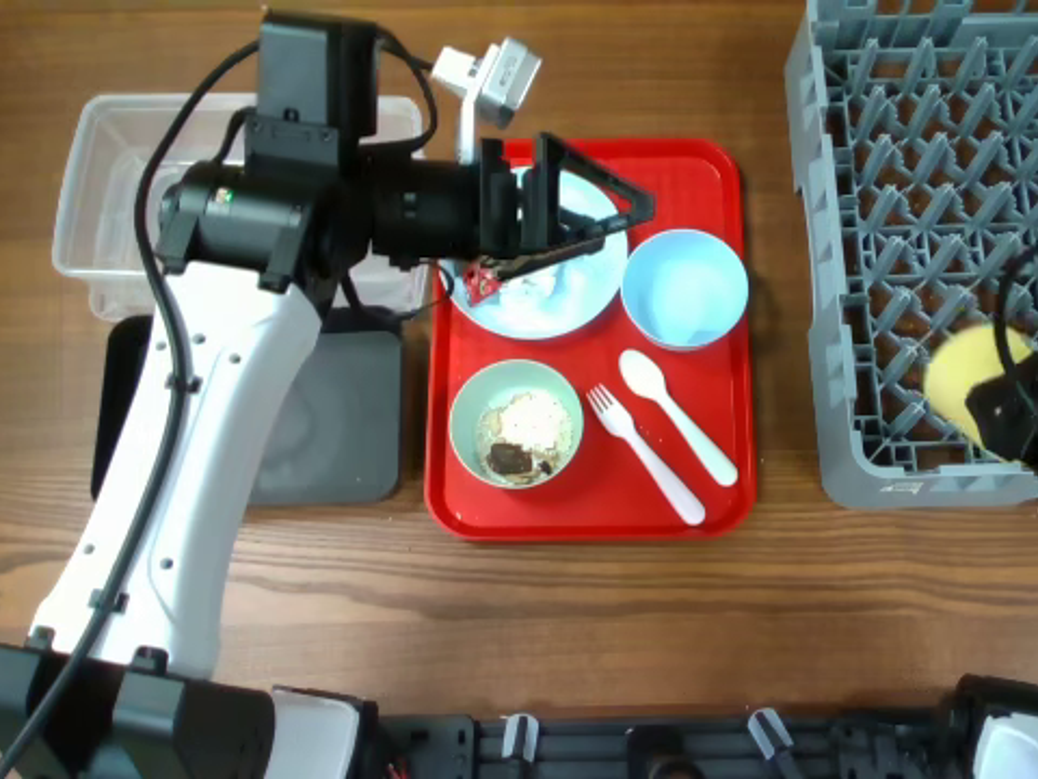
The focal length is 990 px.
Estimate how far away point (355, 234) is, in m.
0.50
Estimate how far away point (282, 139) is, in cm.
50.4
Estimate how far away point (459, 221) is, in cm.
55.4
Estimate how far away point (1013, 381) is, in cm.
61.8
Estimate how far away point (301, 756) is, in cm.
59.9
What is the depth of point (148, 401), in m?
0.43
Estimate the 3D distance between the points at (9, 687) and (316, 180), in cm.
25.1
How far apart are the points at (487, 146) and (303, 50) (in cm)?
10.3
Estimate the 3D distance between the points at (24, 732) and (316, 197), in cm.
25.6
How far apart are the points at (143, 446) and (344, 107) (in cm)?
20.5
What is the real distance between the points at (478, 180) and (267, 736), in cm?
30.3
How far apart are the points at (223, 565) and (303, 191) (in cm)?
17.6
